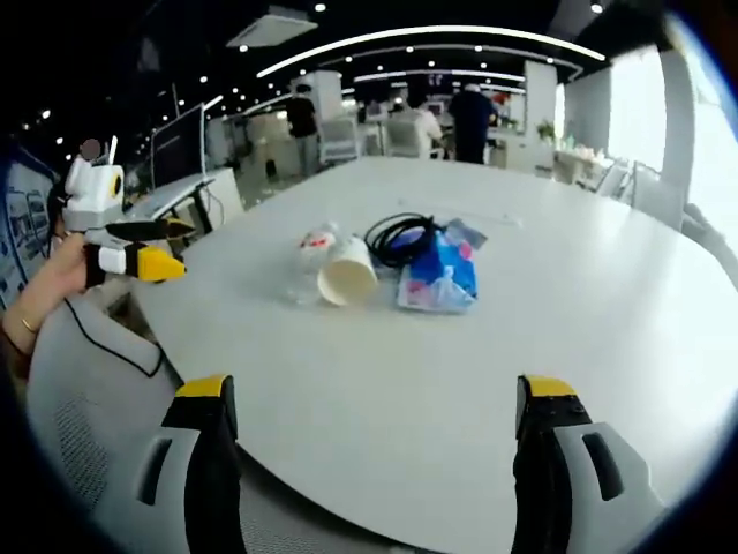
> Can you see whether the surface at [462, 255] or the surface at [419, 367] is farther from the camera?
The surface at [462, 255].
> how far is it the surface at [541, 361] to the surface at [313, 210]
~0.573 m.
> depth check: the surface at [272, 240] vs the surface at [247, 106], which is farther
The surface at [247, 106].
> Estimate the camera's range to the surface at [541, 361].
~0.210 m.
